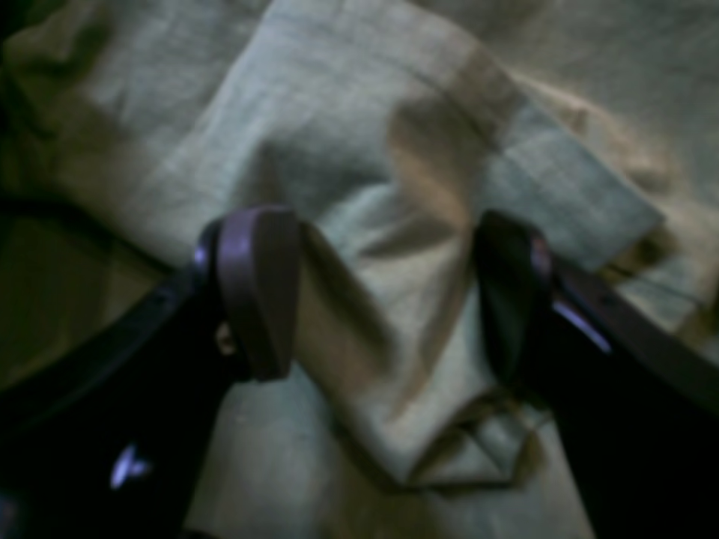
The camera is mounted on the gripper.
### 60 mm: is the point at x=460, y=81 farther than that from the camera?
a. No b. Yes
b

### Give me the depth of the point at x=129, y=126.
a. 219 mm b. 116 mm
b

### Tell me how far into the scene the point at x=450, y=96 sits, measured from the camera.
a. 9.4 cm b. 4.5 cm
a

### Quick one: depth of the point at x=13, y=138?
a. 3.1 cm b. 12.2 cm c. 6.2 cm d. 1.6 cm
b

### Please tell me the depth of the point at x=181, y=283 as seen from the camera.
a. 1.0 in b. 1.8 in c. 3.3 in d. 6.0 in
c

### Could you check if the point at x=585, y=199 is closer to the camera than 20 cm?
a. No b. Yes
b

